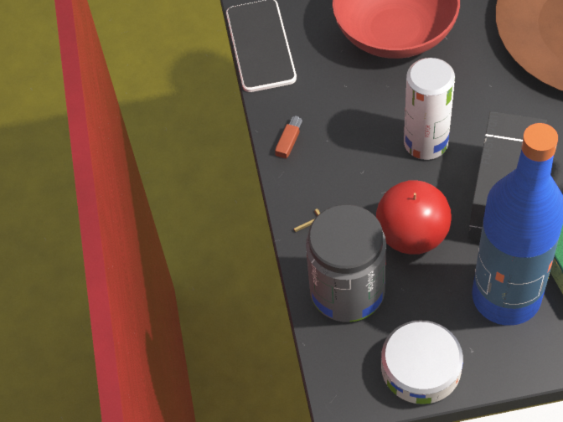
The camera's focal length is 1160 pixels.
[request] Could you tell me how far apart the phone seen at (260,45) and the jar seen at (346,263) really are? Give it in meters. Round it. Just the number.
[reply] 0.4
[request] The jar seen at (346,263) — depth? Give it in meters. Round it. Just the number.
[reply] 1.2
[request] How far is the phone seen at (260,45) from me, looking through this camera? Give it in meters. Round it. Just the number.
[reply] 1.5
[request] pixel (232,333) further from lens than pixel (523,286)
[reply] yes
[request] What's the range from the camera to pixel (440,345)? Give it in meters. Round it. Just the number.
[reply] 1.2
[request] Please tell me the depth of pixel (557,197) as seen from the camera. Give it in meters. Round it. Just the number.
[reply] 1.1
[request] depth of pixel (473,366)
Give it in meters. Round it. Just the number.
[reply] 1.2
